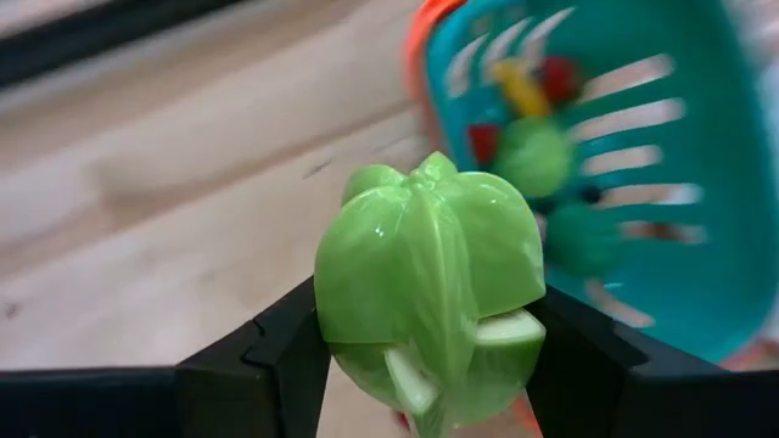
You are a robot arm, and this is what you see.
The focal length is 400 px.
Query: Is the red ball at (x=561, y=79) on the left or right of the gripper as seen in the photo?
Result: Right.
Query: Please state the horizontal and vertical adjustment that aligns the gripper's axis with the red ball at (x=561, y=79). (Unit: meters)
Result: 0.099 meters to the right; 0.056 meters up.
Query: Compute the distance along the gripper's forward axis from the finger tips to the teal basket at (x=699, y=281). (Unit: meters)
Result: 0.118 meters.
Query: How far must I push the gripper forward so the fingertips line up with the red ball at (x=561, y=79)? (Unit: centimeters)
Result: 17.3 centimeters.
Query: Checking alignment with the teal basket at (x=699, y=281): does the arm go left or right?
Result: Right.
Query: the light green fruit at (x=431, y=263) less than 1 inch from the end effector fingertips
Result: No.
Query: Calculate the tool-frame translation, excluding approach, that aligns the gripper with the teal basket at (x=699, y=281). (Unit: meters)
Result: 0.179 meters to the right; 0.061 meters down.
